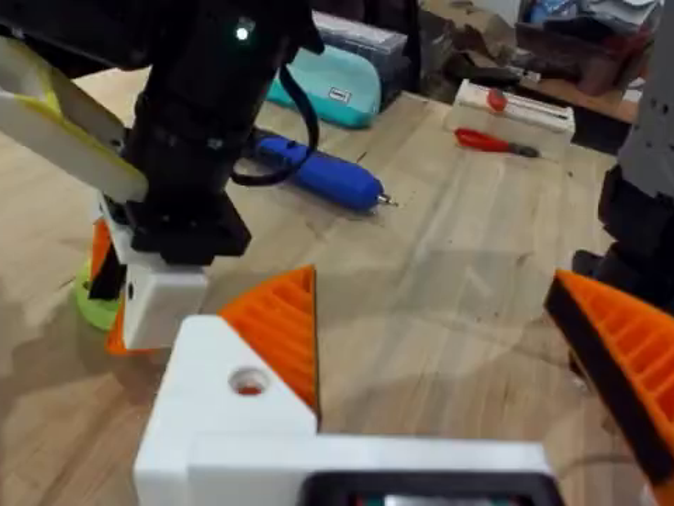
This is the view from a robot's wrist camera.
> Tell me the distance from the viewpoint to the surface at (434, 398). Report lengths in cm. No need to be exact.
Roughly 37cm from the viewpoint.
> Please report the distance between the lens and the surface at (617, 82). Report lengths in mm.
Around 1851mm.
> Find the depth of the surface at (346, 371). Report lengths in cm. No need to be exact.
I'd estimate 37cm.
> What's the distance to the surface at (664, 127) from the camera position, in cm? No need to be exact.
About 32cm from the camera.
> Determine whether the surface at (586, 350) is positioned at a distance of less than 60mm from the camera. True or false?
False.
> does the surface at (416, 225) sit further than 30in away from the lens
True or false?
False.
